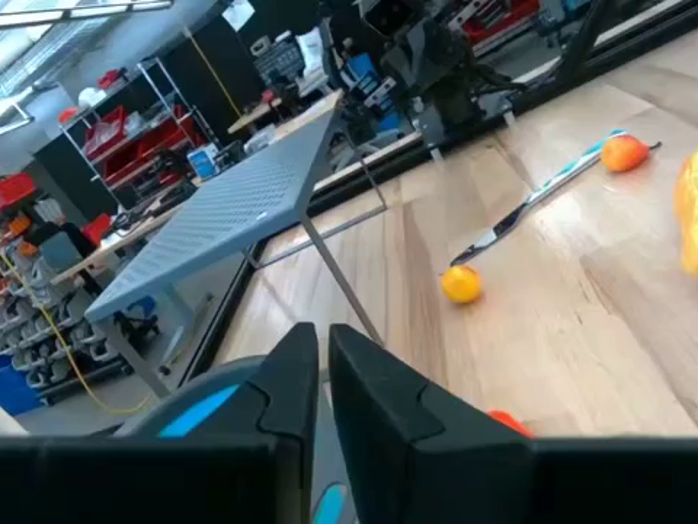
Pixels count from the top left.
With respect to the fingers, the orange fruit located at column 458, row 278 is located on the right.
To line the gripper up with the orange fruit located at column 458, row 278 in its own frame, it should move 13 cm to the right and 8 cm down.
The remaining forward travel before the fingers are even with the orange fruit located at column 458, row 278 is 26 cm.
